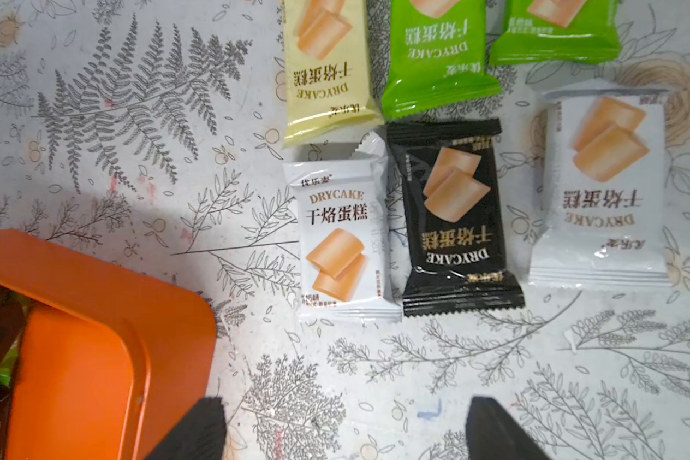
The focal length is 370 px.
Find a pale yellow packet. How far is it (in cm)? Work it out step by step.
Location: (323, 4)
Edge pixels: (285, 60), (368, 55)
Span in pixels = √((368 - 285)² + (60 - 55)²) = 83 px
Actual span ≈ 4.3 cm
Depth = focal length × actual span / span in pixels = 370 × 4.3 / 83 = 19.2 cm
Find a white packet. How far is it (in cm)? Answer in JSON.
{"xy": [599, 245], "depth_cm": 15.9}
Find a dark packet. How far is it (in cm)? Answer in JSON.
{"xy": [461, 277], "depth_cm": 16.9}
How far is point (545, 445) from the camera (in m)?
0.17
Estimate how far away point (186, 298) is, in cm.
21.0
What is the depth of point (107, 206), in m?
0.23
